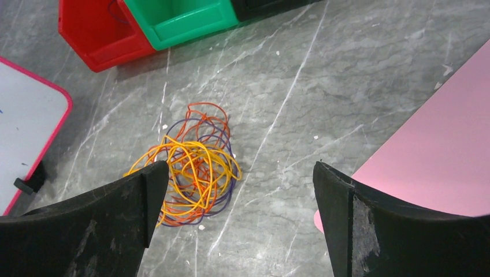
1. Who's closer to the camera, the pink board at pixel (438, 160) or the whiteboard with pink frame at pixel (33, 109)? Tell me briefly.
the pink board
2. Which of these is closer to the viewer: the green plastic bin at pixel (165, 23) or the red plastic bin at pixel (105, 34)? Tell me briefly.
That's the green plastic bin.
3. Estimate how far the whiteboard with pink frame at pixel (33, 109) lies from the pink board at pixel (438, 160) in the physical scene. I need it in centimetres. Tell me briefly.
Around 50.1 centimeters.
